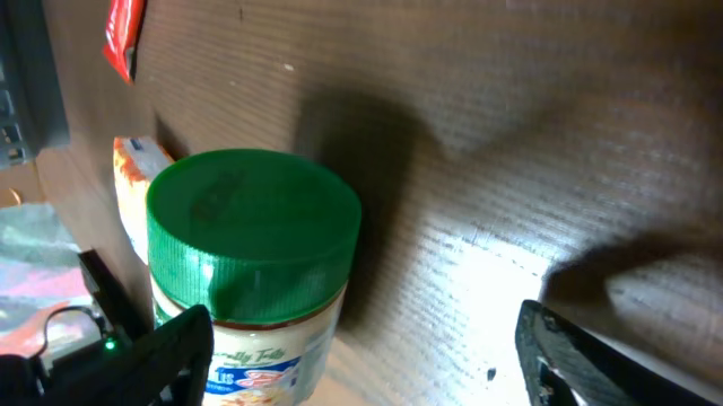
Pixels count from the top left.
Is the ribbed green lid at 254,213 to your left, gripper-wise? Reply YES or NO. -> YES.
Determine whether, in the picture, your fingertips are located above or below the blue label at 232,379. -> Above.
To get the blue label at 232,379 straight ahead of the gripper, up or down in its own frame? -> down
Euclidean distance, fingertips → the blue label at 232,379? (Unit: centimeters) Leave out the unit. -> 4.5
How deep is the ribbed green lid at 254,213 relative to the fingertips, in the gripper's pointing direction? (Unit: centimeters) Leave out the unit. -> 2.3
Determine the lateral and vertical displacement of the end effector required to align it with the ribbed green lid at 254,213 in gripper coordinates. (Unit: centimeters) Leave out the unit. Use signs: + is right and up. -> (-3.0, 2.4)
